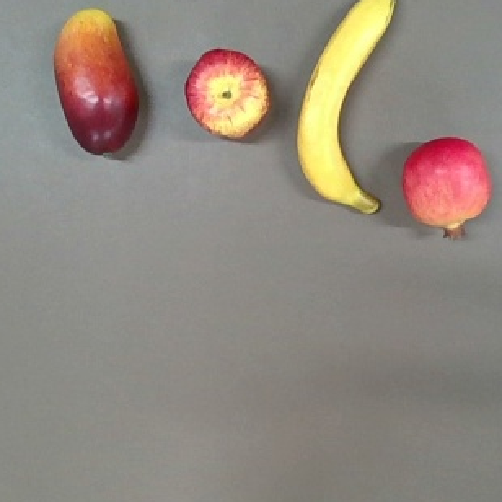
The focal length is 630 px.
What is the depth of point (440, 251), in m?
0.61
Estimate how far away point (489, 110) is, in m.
0.58
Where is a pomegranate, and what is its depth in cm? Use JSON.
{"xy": [447, 188], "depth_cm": 52.9}
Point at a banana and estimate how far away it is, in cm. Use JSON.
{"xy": [354, 41], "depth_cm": 54.0}
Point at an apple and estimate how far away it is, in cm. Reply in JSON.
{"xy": [227, 87], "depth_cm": 52.4}
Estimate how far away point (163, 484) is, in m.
0.67
